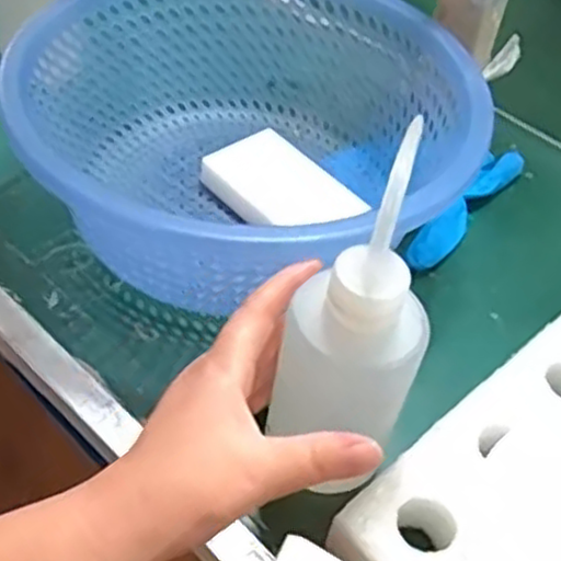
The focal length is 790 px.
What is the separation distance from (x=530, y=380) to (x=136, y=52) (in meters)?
0.338

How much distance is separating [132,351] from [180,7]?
0.832 ft

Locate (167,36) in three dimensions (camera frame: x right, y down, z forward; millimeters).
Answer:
(-80, -171, 555)

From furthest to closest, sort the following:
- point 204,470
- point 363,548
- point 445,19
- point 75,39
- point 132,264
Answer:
point 445,19 → point 75,39 → point 132,264 → point 363,548 → point 204,470

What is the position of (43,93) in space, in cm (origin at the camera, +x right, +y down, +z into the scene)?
(-14.3, -11.3, 47.4)

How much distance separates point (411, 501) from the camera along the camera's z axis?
364 millimetres

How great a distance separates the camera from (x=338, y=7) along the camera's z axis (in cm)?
54.6

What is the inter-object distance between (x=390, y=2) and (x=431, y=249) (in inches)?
6.60

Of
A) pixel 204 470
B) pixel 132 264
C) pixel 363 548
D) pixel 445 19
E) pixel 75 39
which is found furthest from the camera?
pixel 445 19

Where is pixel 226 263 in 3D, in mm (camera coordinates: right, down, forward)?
(-27, -9, 400)

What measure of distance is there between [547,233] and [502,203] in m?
0.038

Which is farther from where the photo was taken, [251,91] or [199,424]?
[251,91]

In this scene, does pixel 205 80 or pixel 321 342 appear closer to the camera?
pixel 321 342

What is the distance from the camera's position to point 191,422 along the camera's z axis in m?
0.323

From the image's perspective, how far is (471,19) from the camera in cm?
55.7

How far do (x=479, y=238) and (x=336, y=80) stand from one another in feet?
0.499

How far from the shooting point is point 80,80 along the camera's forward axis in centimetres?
51.3

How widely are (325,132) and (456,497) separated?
30.7 cm

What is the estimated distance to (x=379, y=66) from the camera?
550 millimetres

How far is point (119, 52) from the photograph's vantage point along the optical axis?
0.539m

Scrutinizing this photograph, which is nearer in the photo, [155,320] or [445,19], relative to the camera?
[155,320]

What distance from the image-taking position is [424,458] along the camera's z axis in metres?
0.380

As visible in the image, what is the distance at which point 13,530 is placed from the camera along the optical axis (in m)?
0.311
